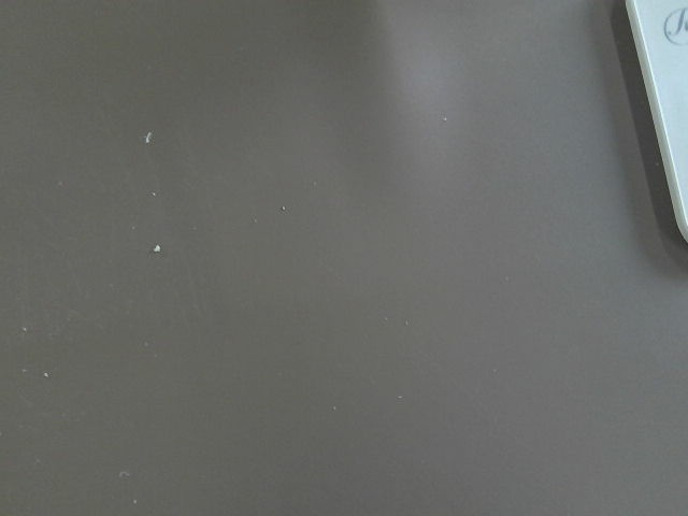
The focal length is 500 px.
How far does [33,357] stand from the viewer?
11.09 inches

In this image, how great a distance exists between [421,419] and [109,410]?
17.9cm

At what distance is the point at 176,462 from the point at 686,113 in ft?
1.277

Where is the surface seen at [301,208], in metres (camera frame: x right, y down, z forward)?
(-0.026, -0.032, 0.303)

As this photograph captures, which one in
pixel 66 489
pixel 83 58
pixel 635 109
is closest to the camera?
pixel 66 489

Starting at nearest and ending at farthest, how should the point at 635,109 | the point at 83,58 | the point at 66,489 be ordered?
the point at 66,489
the point at 83,58
the point at 635,109

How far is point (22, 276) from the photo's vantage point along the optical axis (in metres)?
0.286

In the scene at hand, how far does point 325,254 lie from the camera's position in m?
0.301

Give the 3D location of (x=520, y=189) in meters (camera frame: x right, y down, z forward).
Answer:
(0.112, -0.045, 0.317)

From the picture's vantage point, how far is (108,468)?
0.278 meters

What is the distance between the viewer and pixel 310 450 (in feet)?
0.943

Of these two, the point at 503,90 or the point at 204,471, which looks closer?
the point at 204,471

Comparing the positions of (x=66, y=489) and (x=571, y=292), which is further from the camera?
(x=571, y=292)

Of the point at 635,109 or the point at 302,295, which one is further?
the point at 635,109

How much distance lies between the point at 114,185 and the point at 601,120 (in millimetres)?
310

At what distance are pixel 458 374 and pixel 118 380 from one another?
0.197 metres

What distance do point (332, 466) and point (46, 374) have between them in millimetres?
170

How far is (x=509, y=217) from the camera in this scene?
1.029 feet

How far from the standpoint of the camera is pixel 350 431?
0.953 feet

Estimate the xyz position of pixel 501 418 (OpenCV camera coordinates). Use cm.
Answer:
(9.3, 9.4, 29.8)

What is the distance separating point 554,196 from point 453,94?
9.2 centimetres

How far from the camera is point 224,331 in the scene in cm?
29.1

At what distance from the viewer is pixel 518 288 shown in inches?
12.14
